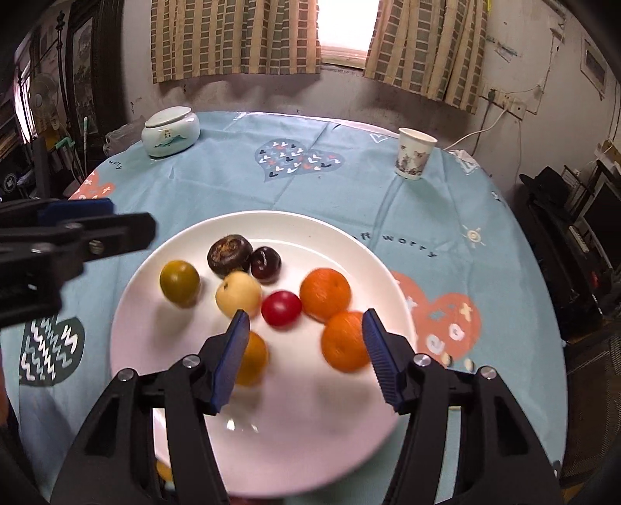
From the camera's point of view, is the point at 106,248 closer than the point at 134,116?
Yes

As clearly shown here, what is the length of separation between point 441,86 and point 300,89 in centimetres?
59.4

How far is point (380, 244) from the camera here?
0.277 m

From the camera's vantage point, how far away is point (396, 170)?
399 mm

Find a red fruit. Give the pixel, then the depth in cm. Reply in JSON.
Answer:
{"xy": [281, 307], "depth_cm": 18.3}

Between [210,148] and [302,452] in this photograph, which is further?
[210,148]

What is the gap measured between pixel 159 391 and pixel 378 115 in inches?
43.83

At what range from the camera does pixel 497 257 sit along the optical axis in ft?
0.849

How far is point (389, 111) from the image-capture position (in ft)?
2.816

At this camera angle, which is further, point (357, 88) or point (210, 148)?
point (357, 88)

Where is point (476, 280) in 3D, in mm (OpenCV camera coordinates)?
(208, 33, 238)

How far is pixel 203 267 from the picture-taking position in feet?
0.745

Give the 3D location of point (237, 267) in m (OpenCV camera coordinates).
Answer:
(-0.063, 0.012, 0.211)

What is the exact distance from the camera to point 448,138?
850mm

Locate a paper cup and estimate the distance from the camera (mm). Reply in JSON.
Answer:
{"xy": [415, 153], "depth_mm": 355}

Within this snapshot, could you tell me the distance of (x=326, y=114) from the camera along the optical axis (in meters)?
0.942

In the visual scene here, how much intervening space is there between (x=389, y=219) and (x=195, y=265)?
0.812 ft

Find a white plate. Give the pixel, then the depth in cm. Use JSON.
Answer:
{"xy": [310, 447], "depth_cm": 13.0}

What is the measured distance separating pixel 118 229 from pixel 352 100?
1.060m

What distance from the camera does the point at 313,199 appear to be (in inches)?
12.92

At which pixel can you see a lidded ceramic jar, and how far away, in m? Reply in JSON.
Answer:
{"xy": [170, 129], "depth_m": 0.370}
